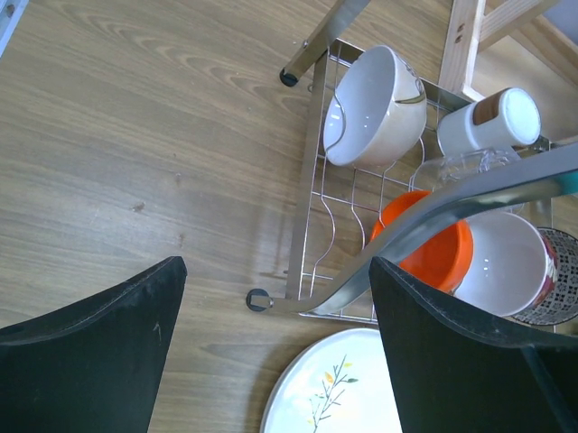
Measured at the fingertips, my distance to the orange bowl @ column 440, row 262 is 23.5 cm.
